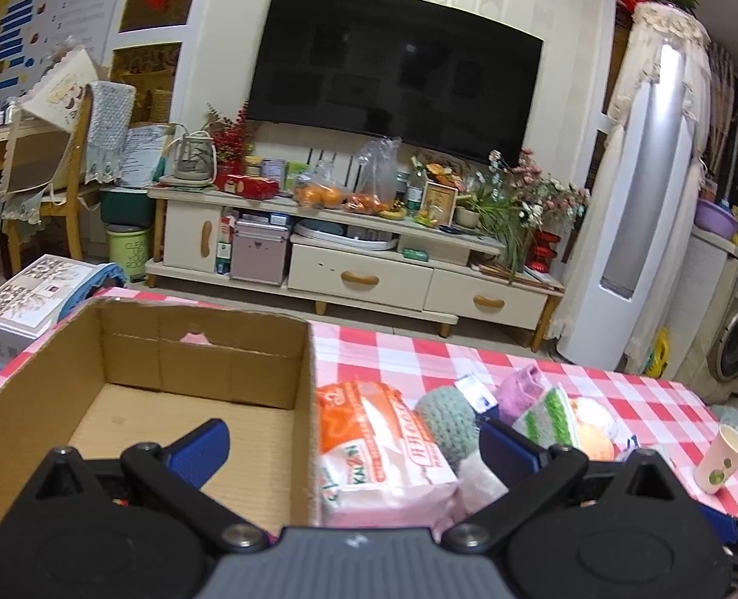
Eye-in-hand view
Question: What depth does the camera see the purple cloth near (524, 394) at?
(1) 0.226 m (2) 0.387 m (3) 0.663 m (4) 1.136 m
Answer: (2)

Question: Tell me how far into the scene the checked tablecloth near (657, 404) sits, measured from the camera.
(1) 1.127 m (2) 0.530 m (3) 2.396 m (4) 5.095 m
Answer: (2)

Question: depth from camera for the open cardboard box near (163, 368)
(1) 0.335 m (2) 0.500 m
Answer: (1)

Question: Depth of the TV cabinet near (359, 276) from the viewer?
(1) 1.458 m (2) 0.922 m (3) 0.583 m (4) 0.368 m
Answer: (1)

